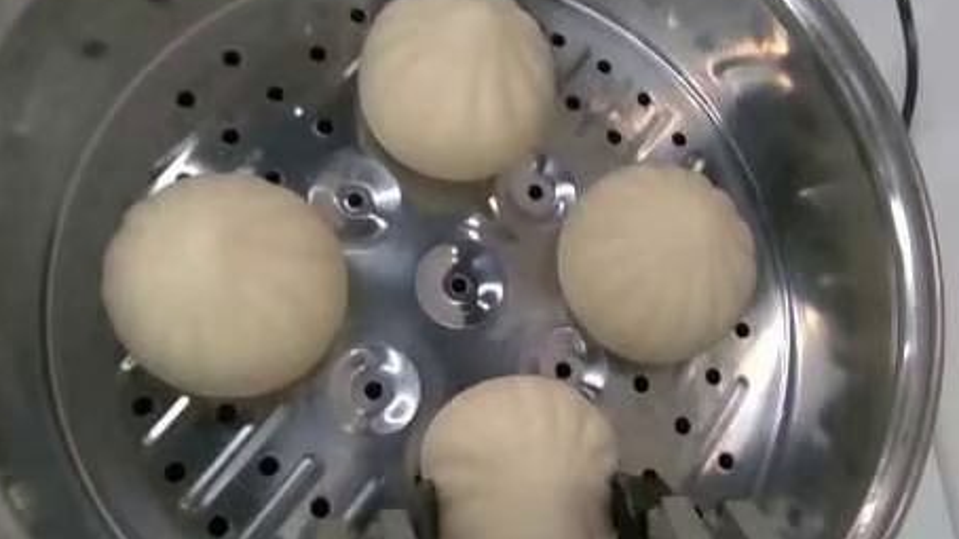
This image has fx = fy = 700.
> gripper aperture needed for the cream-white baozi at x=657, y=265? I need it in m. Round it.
I'd say 0.07 m.
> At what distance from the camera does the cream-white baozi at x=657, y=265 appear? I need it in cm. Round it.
The camera is 23 cm from the cream-white baozi at x=657, y=265.
